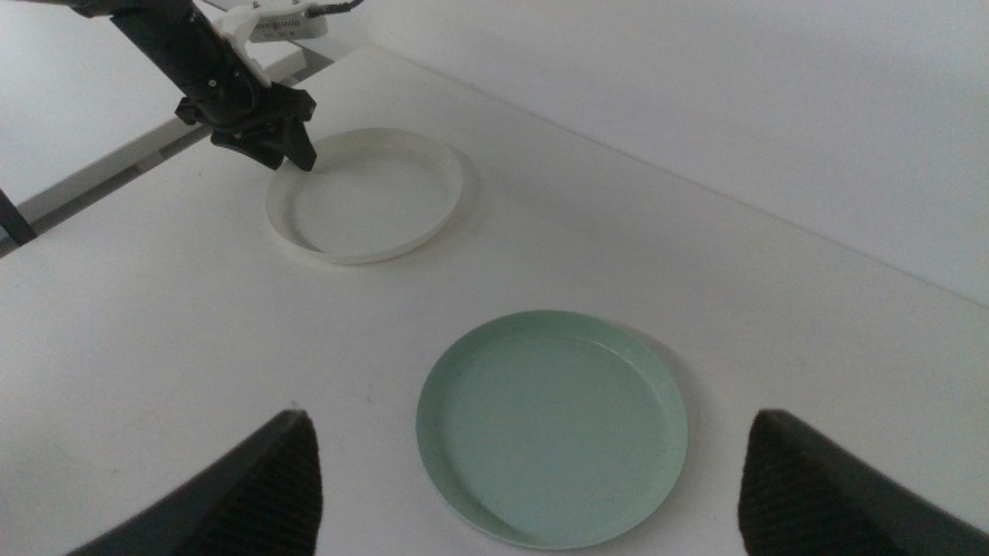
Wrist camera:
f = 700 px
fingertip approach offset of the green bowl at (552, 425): 13.1 in
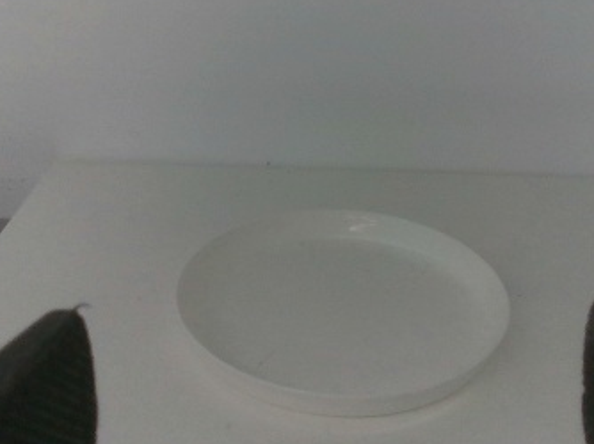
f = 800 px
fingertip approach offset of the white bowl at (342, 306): 12.5 in
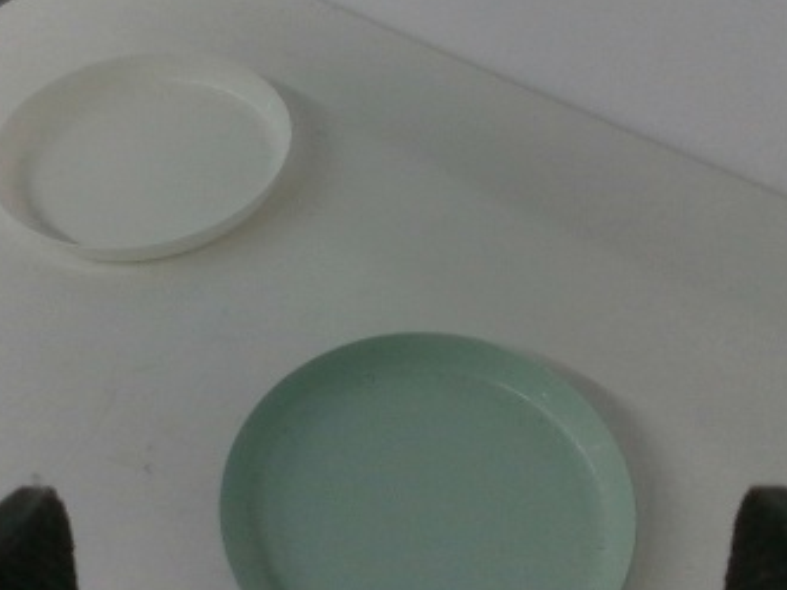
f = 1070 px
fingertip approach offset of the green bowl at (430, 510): 13.1 in
